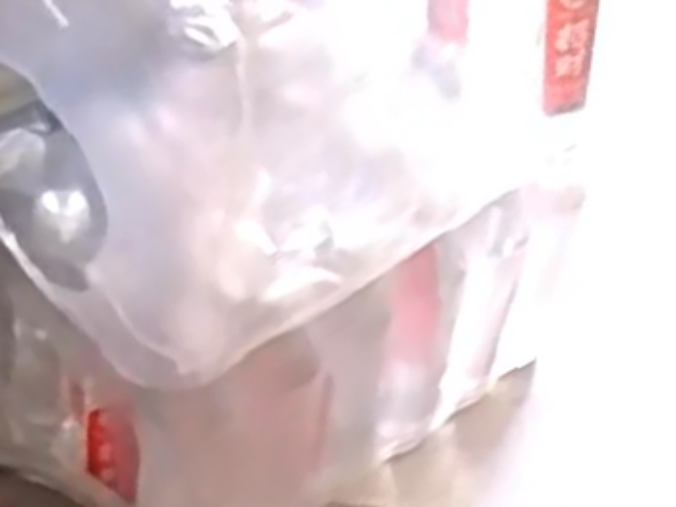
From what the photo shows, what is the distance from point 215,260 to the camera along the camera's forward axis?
2.310 ft

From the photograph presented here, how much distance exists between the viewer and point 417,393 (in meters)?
0.910

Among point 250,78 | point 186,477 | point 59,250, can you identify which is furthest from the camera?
point 186,477

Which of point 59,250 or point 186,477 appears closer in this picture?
point 59,250

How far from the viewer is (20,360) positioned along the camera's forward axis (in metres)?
0.941

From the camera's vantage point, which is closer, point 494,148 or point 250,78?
point 250,78

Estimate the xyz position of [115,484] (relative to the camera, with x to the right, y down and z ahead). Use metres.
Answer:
(-0.128, 0.133, 0.805)

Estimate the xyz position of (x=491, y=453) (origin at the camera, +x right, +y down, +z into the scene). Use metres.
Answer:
(0.105, 0.138, 0.986)

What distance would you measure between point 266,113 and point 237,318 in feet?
0.394

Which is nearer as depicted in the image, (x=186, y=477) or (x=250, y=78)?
(x=250, y=78)

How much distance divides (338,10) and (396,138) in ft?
0.284

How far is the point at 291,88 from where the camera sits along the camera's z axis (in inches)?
26.18

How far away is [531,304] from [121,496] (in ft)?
1.098

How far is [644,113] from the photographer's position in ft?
3.416

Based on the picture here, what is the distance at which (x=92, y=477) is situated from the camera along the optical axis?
80.2 centimetres

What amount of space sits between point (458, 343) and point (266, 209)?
0.241 meters

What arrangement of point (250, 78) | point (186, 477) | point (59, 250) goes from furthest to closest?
1. point (186, 477)
2. point (59, 250)
3. point (250, 78)

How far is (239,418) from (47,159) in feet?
0.635

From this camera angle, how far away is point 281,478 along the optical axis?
2.876 ft

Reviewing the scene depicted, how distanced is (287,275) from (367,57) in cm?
15.5

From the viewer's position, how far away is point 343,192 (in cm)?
77.5

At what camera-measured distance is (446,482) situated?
3.169 ft

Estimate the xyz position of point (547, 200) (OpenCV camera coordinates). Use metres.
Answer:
(0.127, -0.033, 0.859)
